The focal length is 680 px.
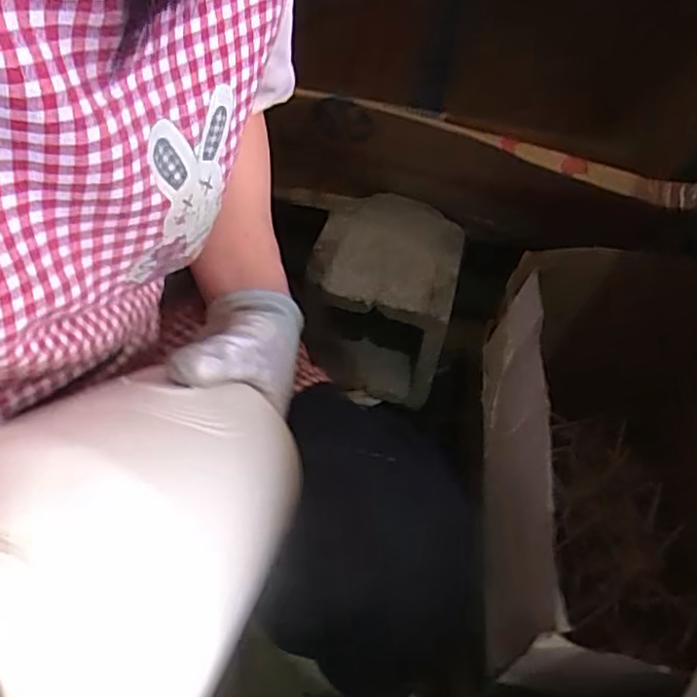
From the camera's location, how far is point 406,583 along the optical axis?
0.897 m

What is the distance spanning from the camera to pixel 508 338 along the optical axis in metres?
0.716

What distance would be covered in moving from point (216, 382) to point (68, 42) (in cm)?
17.9

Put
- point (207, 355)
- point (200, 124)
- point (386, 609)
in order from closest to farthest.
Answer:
point (200, 124)
point (207, 355)
point (386, 609)

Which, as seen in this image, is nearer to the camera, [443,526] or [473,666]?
[473,666]

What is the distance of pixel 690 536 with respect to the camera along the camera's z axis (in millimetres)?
794

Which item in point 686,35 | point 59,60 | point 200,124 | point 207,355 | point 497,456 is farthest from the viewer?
point 686,35

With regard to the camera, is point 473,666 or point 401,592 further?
point 401,592

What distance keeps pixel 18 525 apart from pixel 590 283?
634mm

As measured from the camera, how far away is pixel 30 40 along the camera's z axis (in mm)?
197

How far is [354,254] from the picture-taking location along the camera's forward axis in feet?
2.894

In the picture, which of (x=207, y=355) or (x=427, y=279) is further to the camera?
(x=427, y=279)

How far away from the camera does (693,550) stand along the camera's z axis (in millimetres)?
781

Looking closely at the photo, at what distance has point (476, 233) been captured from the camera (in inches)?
36.90

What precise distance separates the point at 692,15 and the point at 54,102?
816 mm

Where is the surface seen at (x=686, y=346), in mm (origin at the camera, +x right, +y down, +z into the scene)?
(436, -3, 871)

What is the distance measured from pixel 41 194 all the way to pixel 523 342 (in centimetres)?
51.9

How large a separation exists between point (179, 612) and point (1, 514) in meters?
0.068

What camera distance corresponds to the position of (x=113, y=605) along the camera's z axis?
0.214 metres

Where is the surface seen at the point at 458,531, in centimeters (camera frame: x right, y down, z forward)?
(14.6, 24.1, 89.4)

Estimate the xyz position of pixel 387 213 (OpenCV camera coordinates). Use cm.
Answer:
(5.3, -18.1, 91.1)

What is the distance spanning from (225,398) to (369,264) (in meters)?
0.555

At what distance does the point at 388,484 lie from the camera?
963 mm
